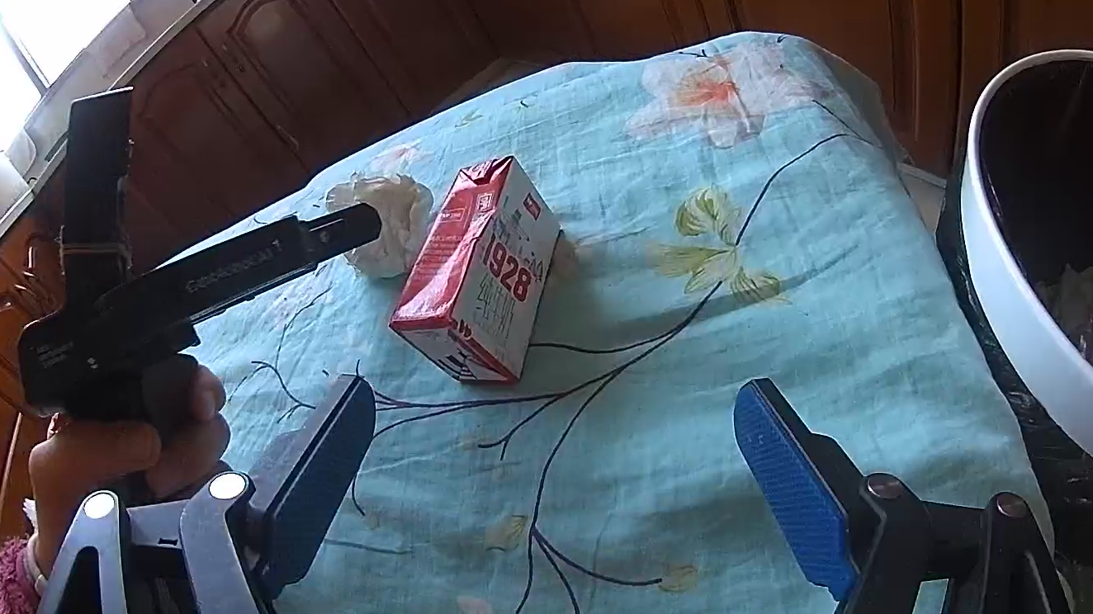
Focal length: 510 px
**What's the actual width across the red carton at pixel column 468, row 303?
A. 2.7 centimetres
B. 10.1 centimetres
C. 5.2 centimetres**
C. 5.2 centimetres

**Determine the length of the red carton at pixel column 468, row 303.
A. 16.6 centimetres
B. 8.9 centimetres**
B. 8.9 centimetres

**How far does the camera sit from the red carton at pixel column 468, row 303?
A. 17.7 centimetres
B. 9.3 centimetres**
A. 17.7 centimetres

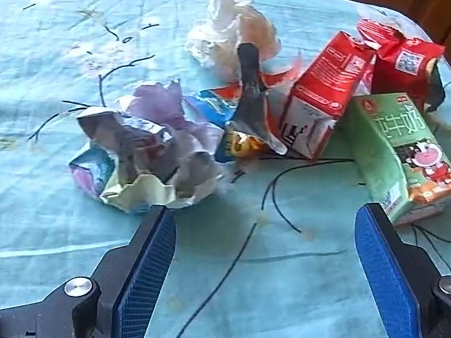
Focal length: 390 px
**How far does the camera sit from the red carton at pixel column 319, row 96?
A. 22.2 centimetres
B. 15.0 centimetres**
A. 22.2 centimetres

